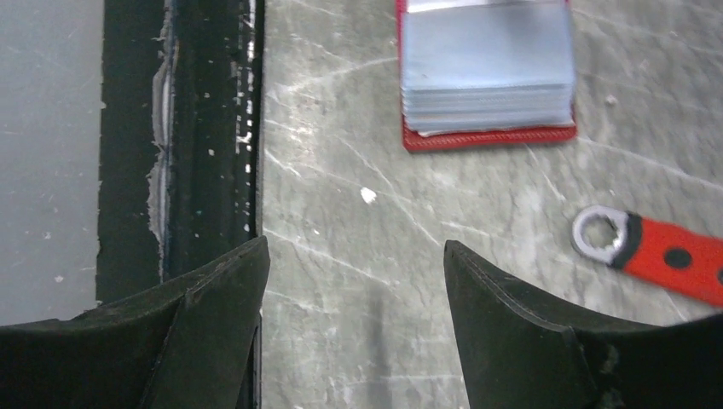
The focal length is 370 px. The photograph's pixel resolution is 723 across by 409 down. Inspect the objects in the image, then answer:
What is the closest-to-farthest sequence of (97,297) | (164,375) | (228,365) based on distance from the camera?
(164,375), (228,365), (97,297)

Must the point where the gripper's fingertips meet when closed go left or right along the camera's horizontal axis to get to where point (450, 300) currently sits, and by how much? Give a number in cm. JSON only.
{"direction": "right", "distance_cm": 3.7}

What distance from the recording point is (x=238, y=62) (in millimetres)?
260

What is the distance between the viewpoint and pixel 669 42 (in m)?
0.22

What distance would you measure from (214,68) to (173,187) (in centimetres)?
8.9

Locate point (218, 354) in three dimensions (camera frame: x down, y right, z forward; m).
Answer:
(0.042, -0.041, 0.102)

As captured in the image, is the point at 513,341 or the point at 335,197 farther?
the point at 335,197

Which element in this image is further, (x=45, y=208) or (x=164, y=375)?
(x=45, y=208)

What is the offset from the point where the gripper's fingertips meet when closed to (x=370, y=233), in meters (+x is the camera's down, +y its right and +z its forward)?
(0.001, 0.007, 0.091)

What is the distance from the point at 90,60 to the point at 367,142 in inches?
8.60

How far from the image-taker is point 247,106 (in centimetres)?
25.7

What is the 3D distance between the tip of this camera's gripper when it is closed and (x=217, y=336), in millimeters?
62

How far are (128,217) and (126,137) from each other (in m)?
0.06

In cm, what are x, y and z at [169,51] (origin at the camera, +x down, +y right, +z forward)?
(-10.8, -14.3, 26.3)

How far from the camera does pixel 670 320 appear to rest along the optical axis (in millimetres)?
213

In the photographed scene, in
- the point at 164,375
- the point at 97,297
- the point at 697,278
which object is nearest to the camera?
the point at 164,375

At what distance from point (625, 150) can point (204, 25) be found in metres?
0.29

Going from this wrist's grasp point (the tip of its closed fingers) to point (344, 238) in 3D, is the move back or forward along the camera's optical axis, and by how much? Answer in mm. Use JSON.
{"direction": "forward", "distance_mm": 93}

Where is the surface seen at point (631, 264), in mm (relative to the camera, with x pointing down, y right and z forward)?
(35, 148, 206)

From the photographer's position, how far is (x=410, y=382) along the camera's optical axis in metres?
0.23

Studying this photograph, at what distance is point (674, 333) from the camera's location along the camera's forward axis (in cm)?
4.0

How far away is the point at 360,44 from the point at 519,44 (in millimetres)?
101

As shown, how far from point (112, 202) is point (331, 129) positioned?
0.546 feet

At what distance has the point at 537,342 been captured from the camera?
6.7 cm

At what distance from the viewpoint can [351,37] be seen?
25.0 cm

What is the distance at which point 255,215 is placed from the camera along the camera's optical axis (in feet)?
0.83
